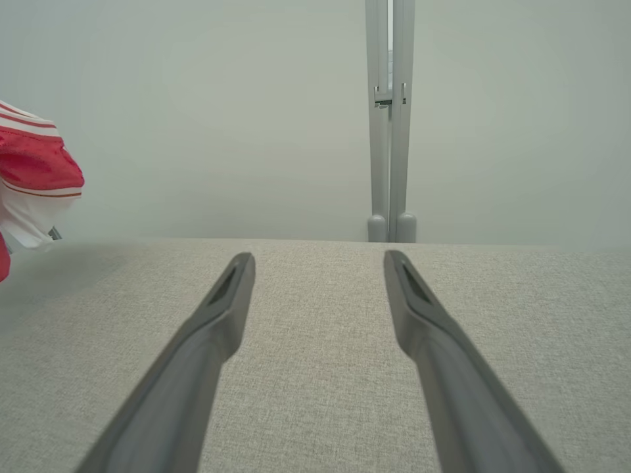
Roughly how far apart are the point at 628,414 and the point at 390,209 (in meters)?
0.494

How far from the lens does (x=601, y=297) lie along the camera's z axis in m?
0.286

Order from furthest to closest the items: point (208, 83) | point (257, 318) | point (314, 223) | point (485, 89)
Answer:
point (314, 223), point (208, 83), point (485, 89), point (257, 318)

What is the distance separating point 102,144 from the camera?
2.335ft

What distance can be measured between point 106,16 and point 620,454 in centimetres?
86.7

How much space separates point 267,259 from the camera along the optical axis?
15.00 inches

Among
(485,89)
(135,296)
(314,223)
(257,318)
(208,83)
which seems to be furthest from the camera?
(314,223)

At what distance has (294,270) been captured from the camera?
1.176 feet

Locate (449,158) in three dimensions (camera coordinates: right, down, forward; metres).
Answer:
(0.243, -0.141, 0.589)

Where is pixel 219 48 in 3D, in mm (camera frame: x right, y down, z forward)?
(-171, -334, 560)

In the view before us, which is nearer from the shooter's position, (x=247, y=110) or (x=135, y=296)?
(x=135, y=296)

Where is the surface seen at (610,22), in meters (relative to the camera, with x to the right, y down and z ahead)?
(0.420, -0.304, 0.442)

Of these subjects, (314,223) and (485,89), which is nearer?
(485,89)

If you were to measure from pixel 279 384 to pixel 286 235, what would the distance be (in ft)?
1.696

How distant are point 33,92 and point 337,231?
2.443 ft

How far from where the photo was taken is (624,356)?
23.4cm

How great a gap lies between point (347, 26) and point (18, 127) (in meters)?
0.461

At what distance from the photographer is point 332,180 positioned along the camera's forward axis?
2.133 ft

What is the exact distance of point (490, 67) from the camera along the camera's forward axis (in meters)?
0.503

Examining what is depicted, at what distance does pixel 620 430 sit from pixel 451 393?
22.3cm

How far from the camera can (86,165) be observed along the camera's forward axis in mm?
750

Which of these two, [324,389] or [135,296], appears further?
[135,296]

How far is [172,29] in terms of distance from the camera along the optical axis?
0.557 metres
